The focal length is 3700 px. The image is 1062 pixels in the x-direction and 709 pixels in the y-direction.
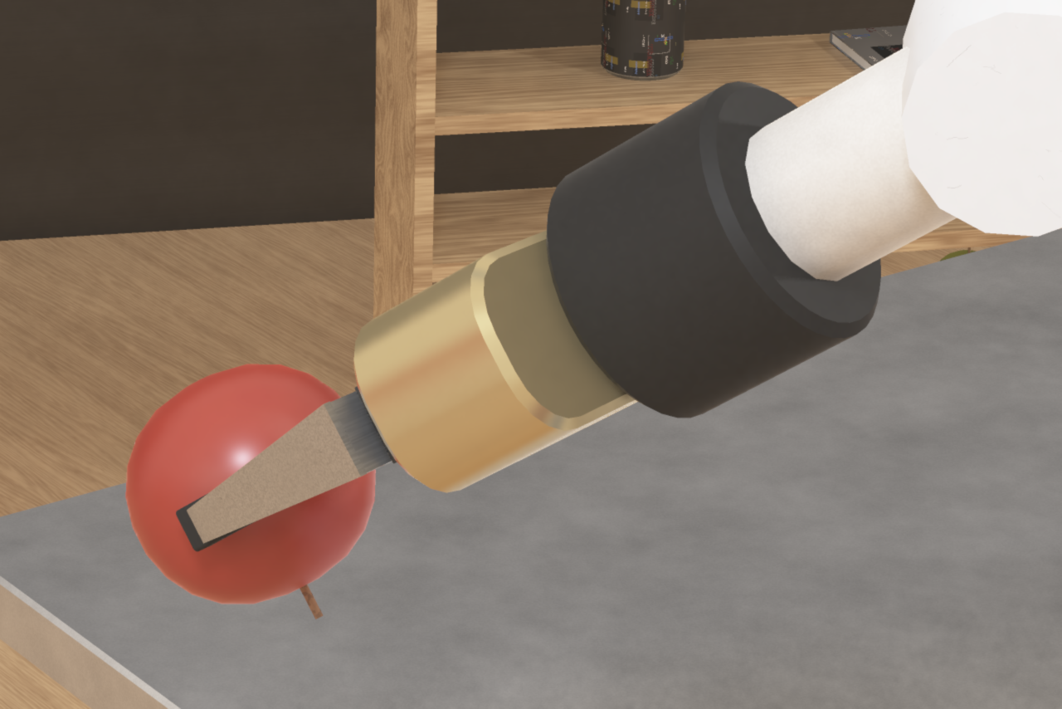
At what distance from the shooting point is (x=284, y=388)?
1.049 m

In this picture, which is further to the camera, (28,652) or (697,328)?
(28,652)

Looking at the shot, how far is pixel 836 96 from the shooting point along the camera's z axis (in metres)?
0.935

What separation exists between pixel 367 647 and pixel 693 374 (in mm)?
548

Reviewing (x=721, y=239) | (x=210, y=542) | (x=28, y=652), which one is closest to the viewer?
(x=721, y=239)

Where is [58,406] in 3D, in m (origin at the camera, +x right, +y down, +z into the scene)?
(-0.467, 0.051, 3.658)

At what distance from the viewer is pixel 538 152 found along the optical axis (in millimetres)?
4181

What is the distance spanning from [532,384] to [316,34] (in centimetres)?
315.5

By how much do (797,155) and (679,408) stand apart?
79mm

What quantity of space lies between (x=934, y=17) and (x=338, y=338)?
9.650 ft

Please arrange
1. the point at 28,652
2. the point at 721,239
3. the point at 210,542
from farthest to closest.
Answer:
the point at 28,652
the point at 210,542
the point at 721,239

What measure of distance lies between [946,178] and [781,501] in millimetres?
728

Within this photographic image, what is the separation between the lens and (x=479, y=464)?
954 millimetres

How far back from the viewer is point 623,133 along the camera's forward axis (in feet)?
13.767

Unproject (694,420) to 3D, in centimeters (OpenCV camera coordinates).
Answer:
(7.5, 3.0, 169.9)

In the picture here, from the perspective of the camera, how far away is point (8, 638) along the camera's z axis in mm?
1535

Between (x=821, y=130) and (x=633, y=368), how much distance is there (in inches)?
3.16

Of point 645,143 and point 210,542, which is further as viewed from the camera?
point 210,542

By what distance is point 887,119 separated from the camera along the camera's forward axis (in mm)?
918

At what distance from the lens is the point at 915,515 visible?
63.41 inches

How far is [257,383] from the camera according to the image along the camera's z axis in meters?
1.049

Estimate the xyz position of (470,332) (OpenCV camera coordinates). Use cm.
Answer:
(-1.5, -0.6, 93.6)
